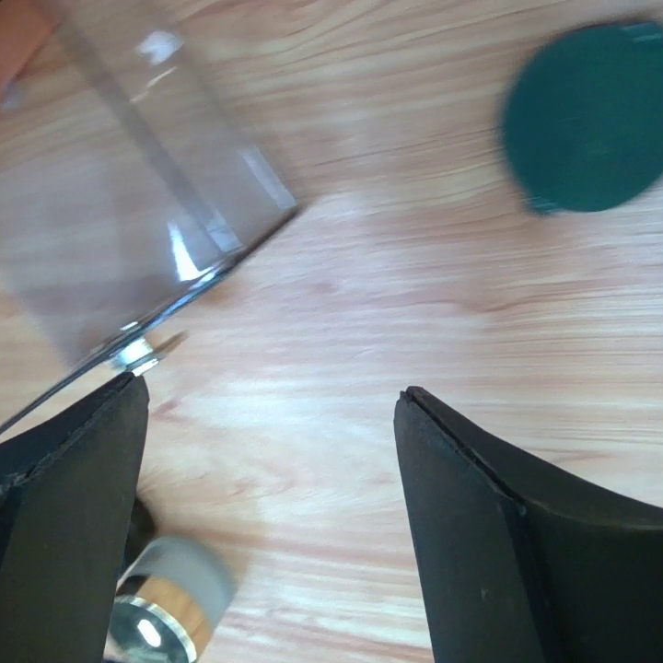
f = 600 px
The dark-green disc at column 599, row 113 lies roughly 0.127 m from the fingertips.
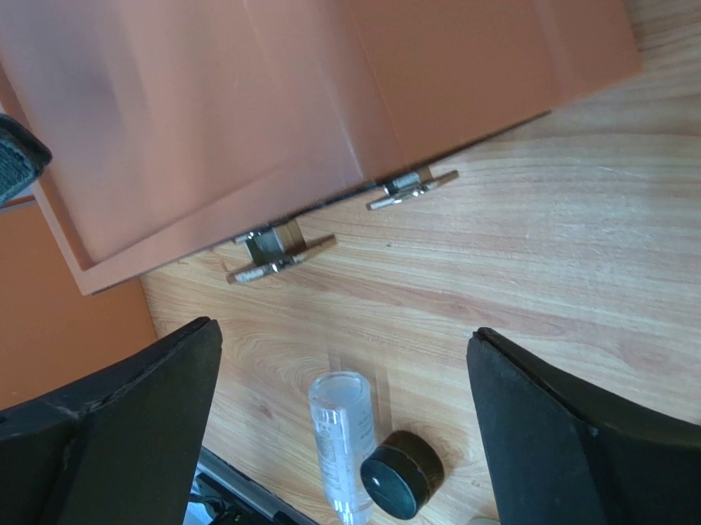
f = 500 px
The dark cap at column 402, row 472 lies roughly 0.187 m from the fingertips.
